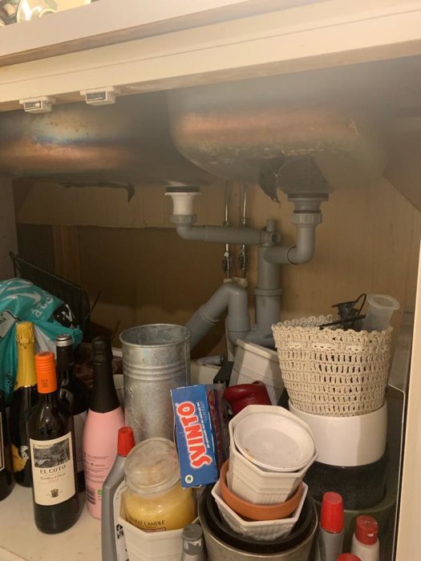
Estimate how far from the lens the wine bottle seen at (101,426) is. Answer in a sentence. The picture puts the wine bottle seen at (101,426) at a depth of 40.8 in.
Guess how far the white crocheted basket seen at (333,367) is from the lens. Answer in a sentence. From the lens, the white crocheted basket seen at (333,367) is about 34.3 in away.
Could you estimate how far the black plastic container seen at (251,542) is from the camera? Answer in a sentence. The picture puts the black plastic container seen at (251,542) at a depth of 30.7 in.
Estimate the camera's range to the red wine bottle with label seen at (51,453). Answer in a sentence. The red wine bottle with label seen at (51,453) sits 38.3 in from the camera.
Guess how far the metal bucket seen at (153,377) is from the lens. Answer in a sentence. The distance from the camera to the metal bucket seen at (153,377) is 38.8 in.
